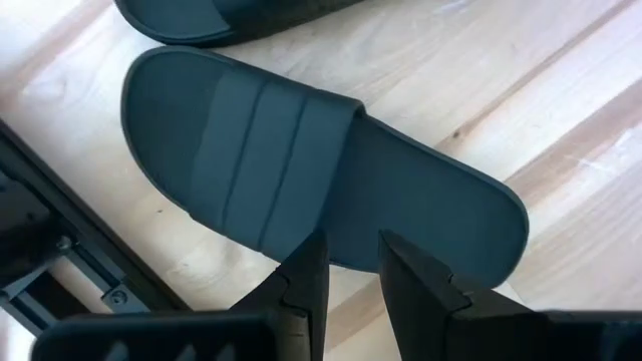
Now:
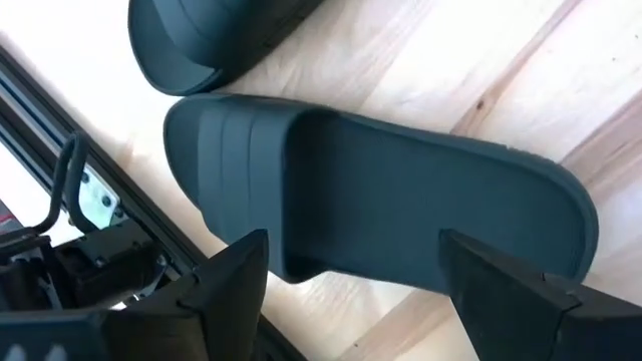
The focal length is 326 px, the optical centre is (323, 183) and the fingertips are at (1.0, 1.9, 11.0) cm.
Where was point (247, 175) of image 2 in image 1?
[284, 160]
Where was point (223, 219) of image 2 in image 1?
[226, 202]
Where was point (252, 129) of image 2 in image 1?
[302, 114]
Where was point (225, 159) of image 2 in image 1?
[254, 137]
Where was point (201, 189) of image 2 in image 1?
[198, 163]
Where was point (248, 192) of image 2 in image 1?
[280, 176]
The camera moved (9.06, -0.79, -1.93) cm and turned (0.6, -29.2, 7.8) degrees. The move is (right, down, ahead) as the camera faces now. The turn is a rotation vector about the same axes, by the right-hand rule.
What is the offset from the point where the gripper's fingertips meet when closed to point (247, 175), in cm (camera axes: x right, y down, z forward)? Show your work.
Same point in image 1: (284, 160)
Lens distortion: small
Corrected for the turn = (284, 160) rotated by (-0.6, 29.2, -7.8) degrees = (454, 156)
Disparity in x = 454 - 247 = 207 px
Pixels from centre = 454 - 323 = 131 px
Depth = (focal length × move right - pixels from centre × move ahead) / disparity = (326 × 9.06 - 131 × (-1.93)) / 207 = (2953.56 - (-252.83)) / 207 = 3206.39 / 207 = 15.5 cm
Right of the camera = (x - centre x) × depth / focal length = (247 - 323) × 15.5 / 326 = -3.6 cm
Down from the camera = (y - centre y) × depth / focal length = (175 - 183) × 15.5 / 326 = -0.4 cm
From the fingertips = (right, down, depth) - fingertips = (-3.6, -0.4, 15.5) - (1.0, 1.9, 11.0) = (-4.6, -2.3, 4.5) cm
Would the fingertips close on that exact spot? no
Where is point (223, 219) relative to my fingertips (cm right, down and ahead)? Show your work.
Same point in image 1: (226, 202)
Lens distortion: small
Corrected for the turn = (226, 202) rotated by (-0.6, 29.2, -7.8) degrees = (399, 207)
Disparity in x = 399 - 223 = 176 px
Pixels from centre = 399 - 323 = 76 px
Depth = (focal length × move right - pixels from centre × move ahead) / disparity = (326 × 9.06 - 76 × (-1.93)) / 176 = (2953.56 - (-146.68)) / 176 = 3100.24 / 176 = 17.6 cm
Right of the camera = (x - centre x) × depth / focal length = (223 - 323) × 17.6 / 326 = -5.4 cm
Down from the camera = (y - centre y) × depth / focal length = (219 - 183) × 17.6 / 326 = 1.9 cm
From the fingertips = (right, down, depth) - fingertips = (-5.4, 1.9, 17.6) - (1.0, 1.9, 11.0) = (-6.4, 0.0, 6.6) cm
Would the fingertips close on that exact spot? no
